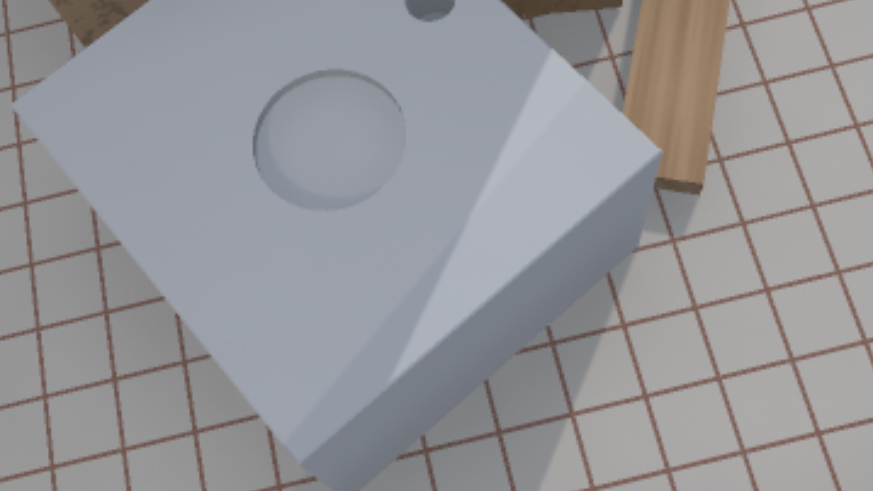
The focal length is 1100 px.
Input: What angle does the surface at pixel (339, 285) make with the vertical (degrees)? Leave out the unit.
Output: 90
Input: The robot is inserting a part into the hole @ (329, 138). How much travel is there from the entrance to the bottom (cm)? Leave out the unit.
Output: 0.3
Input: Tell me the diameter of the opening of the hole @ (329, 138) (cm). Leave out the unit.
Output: 3.4
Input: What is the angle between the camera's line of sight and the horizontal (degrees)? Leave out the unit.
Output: 70
